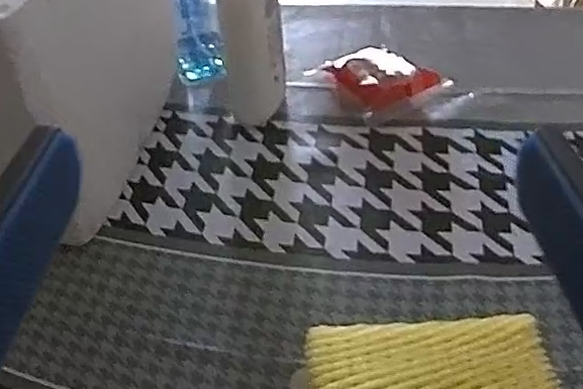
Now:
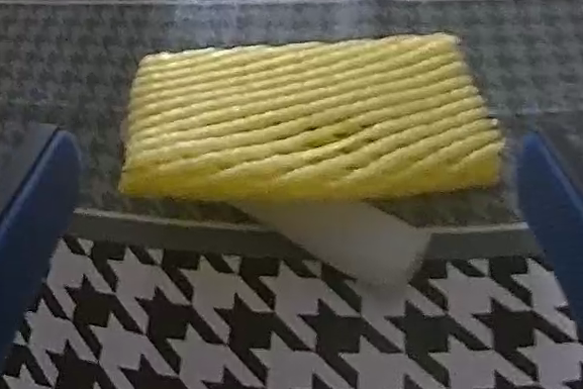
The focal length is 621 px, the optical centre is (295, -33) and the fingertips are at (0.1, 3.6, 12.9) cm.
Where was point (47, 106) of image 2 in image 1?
[219, 352]
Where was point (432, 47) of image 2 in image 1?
[518, 326]
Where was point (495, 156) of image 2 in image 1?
out of view
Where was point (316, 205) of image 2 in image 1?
out of view
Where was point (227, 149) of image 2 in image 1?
out of view
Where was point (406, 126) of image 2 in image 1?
[502, 388]
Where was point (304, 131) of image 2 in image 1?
out of view
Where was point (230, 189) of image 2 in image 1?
out of view
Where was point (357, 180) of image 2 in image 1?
out of view
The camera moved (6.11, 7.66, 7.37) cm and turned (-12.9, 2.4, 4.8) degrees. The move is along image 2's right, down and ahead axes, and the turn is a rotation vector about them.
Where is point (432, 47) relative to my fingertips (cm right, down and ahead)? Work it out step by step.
Same point in image 1: (518, 326)
Lens distortion: too large to triangulate
Depth by eye ~ 21.0 cm
Right of the camera = (x - centre x) * depth / focal length = (432 - 295) * 21.0 / 621 = 4.6 cm
Down from the camera = (y - centre y) * depth / focal length = (47 - (-33)) * 21.0 / 621 = 2.7 cm
From the fingertips = (right, down, depth) - fingertips = (4.6, 2.7, 21.0) - (0.1, 3.6, 12.9) = (4.5, -0.9, 8.1) cm
Between the fingers? no
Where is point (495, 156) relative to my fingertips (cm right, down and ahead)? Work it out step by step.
Same point in image 1: out of view, so can't triangulate
Depth by eye ~ 17.2 cm
Right of the camera ~ 5.9 cm
Down from the camera ~ 5.6 cm
From the fingertips = (right, down, depth) - fingertips = (5.9, 5.6, 17.2) - (0.1, 3.6, 12.9) = (5.8, 2.0, 4.3) cm
Between the fingers? no
